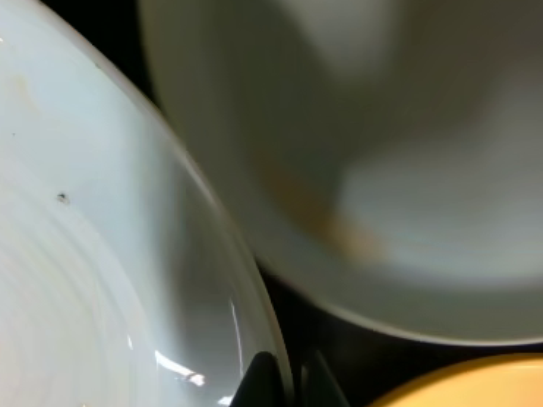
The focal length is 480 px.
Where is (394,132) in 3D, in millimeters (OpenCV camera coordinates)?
(36, -21, 139)

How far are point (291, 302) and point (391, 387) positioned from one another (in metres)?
0.050

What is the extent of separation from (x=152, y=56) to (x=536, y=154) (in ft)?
0.384

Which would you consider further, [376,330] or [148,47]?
[376,330]

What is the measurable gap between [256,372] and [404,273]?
0.269 feet

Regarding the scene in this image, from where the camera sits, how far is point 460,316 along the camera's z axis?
15.6 cm

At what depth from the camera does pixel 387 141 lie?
14.0cm

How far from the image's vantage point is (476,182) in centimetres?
14.6

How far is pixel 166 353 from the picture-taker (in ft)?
0.374

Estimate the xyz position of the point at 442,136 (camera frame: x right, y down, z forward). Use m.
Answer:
(0.051, -0.020, 0.141)

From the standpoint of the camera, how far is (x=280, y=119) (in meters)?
0.135

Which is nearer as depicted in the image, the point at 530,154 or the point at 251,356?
the point at 251,356

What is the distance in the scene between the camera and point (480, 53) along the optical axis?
0.136 m

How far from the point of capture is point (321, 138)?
0.451 feet

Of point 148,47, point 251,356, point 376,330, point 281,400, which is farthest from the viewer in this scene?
point 376,330

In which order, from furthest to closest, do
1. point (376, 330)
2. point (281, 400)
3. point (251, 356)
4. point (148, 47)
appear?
point (376, 330) → point (148, 47) → point (251, 356) → point (281, 400)

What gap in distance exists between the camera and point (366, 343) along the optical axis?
15.9cm

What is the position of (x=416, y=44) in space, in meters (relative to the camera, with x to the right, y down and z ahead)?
(0.041, -0.044, 0.133)

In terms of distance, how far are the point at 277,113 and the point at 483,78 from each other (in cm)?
6.1

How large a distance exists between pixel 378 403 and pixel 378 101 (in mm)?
98

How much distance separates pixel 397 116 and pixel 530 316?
3.33 inches

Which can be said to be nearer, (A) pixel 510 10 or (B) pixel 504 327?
(A) pixel 510 10

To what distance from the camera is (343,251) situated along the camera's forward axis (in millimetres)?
147
